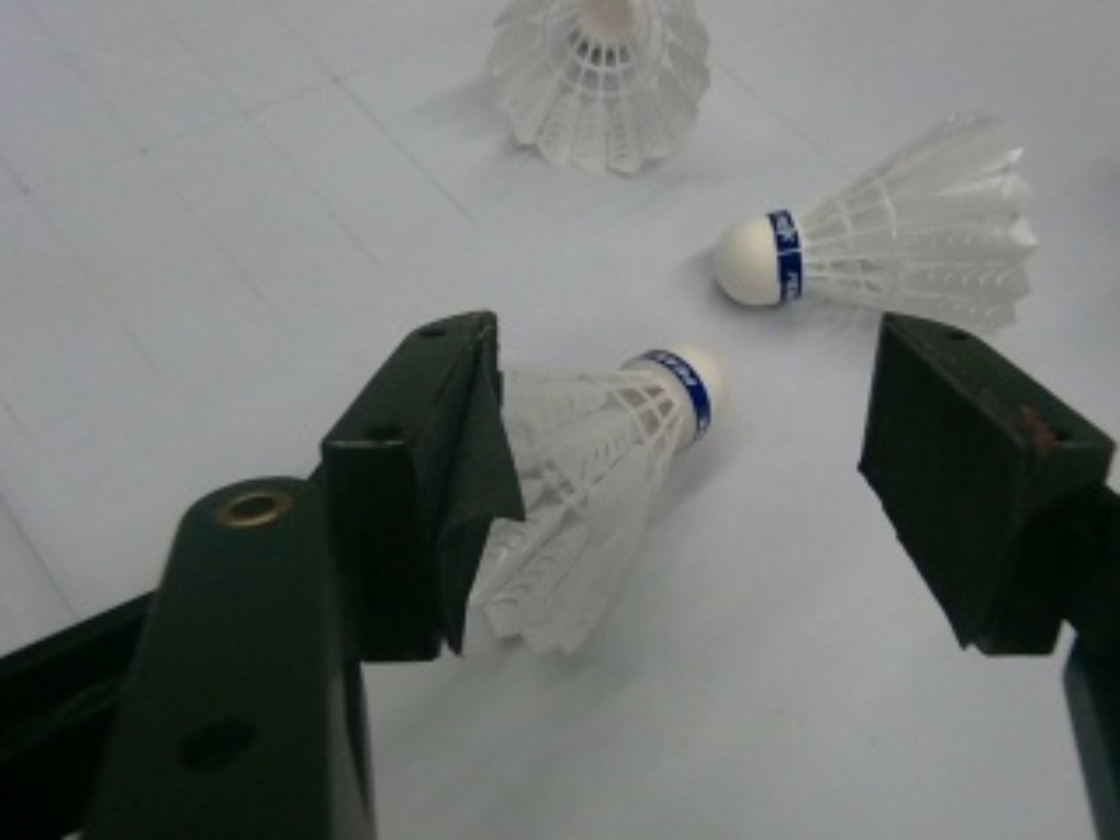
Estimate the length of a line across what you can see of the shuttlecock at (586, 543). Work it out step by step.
Real size ≈ 6.2 cm
Edges: (569, 651), (614, 367)
Size in the image = √((614 − 569)² + (651 − 367)²) = 288 px
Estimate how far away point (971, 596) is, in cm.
8.8
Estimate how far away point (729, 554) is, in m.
0.187
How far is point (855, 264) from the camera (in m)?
0.207
